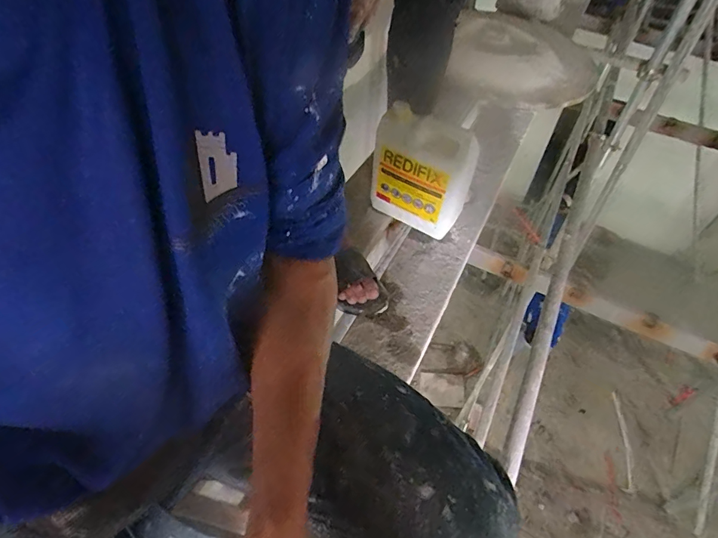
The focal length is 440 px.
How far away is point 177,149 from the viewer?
0.692ft

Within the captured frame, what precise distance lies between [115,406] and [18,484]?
8.7 cm

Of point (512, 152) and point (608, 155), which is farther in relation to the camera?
point (608, 155)

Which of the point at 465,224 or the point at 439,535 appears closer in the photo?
the point at 439,535

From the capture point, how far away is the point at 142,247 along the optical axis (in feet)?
0.737

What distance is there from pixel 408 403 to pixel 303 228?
0.184 meters

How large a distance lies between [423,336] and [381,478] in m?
0.557

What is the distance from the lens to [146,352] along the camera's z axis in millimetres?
280

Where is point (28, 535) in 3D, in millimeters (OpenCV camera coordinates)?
(-300, 242, 397)

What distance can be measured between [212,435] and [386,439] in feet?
0.515

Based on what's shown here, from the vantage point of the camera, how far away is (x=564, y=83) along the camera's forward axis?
5.330 ft

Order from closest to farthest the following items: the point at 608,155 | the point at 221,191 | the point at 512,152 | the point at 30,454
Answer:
the point at 221,191
the point at 30,454
the point at 512,152
the point at 608,155

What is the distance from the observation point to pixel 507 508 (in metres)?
0.332

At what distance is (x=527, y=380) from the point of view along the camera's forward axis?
1.183m

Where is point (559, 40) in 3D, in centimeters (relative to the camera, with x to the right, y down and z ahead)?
(80.0, -91.5, 174.6)

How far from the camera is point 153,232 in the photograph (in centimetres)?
22.3

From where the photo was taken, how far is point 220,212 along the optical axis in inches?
10.22

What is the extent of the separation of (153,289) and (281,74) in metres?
0.136

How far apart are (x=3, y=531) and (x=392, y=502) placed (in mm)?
361

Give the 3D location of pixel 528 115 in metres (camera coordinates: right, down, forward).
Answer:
(0.569, -0.515, 1.464)

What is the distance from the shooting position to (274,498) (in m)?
0.283

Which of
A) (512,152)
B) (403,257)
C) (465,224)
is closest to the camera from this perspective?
(403,257)

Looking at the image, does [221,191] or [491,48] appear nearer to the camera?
[221,191]
